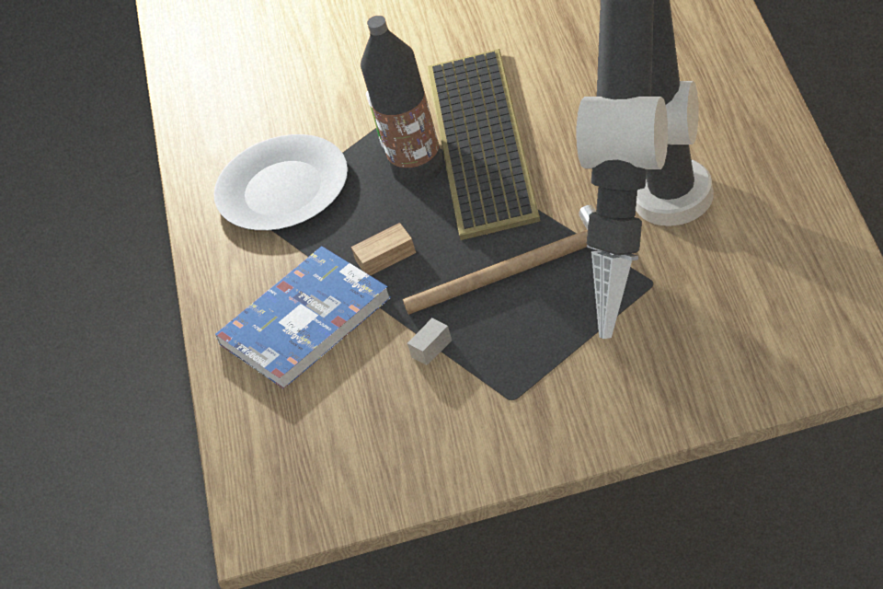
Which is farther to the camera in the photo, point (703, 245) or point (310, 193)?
point (310, 193)

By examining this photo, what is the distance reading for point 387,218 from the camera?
11.143ft

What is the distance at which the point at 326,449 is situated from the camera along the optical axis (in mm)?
3082

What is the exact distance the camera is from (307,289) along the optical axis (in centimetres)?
328.3

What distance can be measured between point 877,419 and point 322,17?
51.39 inches

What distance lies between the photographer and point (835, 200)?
322.3 cm

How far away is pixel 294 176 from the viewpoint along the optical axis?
11.510 ft

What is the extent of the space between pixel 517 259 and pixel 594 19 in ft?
1.989

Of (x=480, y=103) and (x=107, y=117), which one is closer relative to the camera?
(x=480, y=103)

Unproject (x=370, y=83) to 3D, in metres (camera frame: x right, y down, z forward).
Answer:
(-0.112, -0.332, 3.298)

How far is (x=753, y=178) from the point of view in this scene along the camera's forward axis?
129.63 inches

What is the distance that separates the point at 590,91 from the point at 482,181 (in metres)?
0.274

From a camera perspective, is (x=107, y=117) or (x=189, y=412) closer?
(x=189, y=412)

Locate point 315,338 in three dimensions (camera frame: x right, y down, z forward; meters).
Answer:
(-0.192, 0.067, 3.206)

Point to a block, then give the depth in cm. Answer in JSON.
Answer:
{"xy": [384, 249], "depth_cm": 330.1}

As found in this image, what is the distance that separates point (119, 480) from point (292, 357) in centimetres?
123.4

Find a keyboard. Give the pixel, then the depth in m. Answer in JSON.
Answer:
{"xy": [482, 144], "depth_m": 3.452}

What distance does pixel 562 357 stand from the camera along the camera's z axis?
10.206 ft

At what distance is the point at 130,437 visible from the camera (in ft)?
14.381
